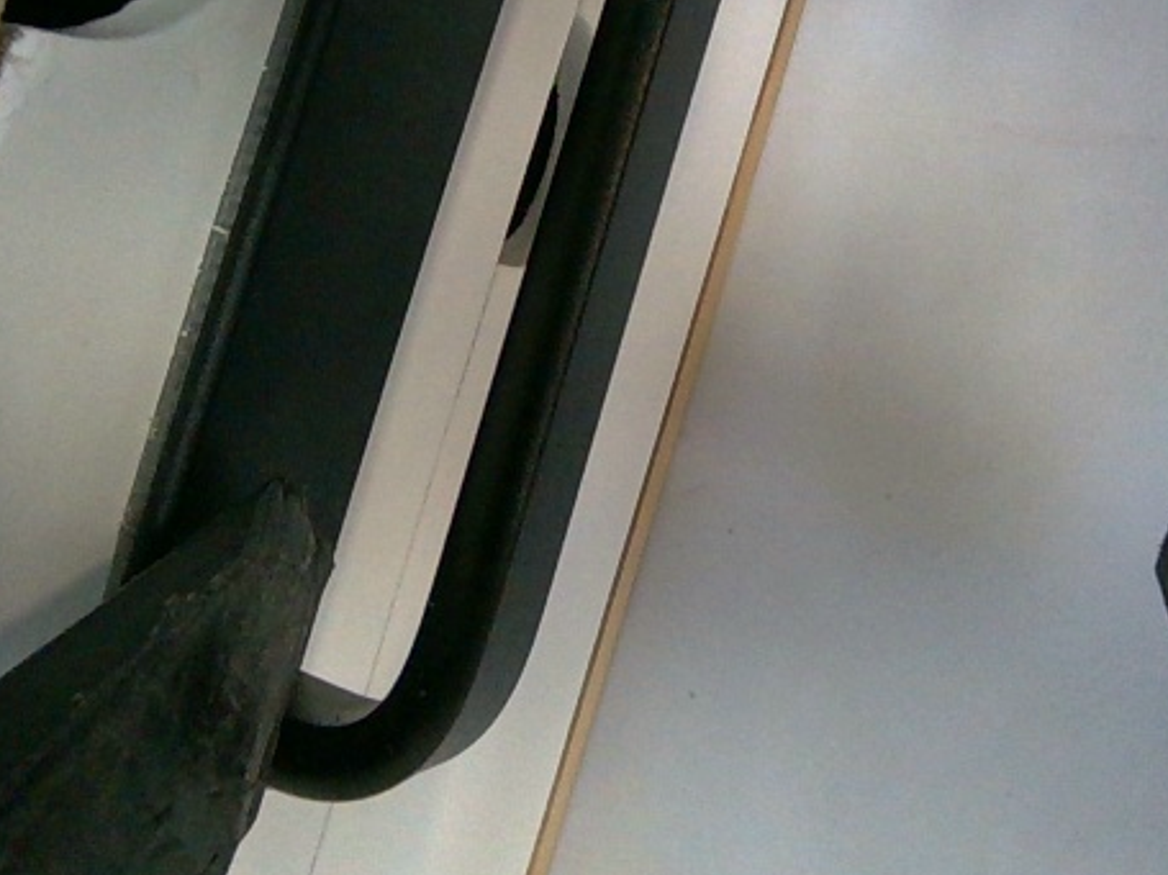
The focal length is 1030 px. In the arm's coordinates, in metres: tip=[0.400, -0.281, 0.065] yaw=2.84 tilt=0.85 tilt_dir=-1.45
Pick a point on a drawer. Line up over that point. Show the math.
Drawer: at (39, 319)
Where the gripper would land: (934, 558)
Offset right in the image ≈ -0.041 m
Offset up in the image ≈ 0.013 m
Image right, in the arm's axes = (cos(yaw), sin(yaw)) = (cos(2.84), sin(2.84)) = (-0.955, 0.297)
Image up, in the arm's axes = (-sin(yaw), cos(yaw)) = (-0.297, -0.955)
Move = offset right * image right + offset up * image up = -0.041 * (-0.955, 0.297) + 0.013 * (-0.297, -0.955) = (0.035, -0.025) m
Target = tip + move = (0.400, -0.281) + (0.035, -0.025) = (0.435, -0.306) m
Distance to move = sqrt(0.035^2 + (-0.025)^2) = 0.043 m
Lined up before the move (within 0.02 m)? 0.043 >= 0.02, so no
